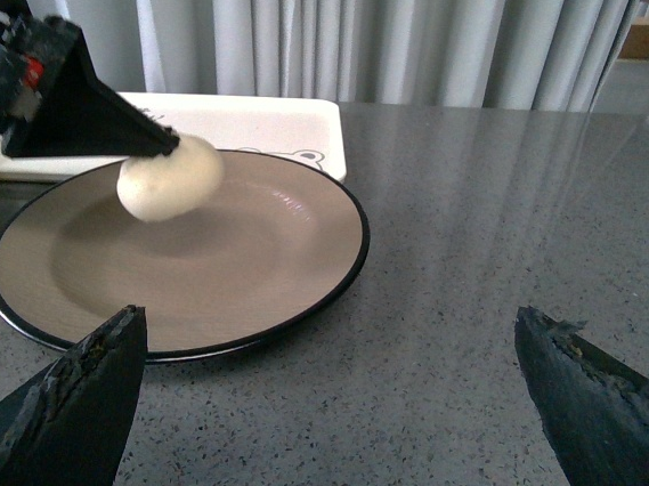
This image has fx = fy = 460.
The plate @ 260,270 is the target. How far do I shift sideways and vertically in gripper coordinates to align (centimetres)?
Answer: Left by 2.4 cm, down by 10.4 cm.
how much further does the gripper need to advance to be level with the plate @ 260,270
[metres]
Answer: 0.158 m.
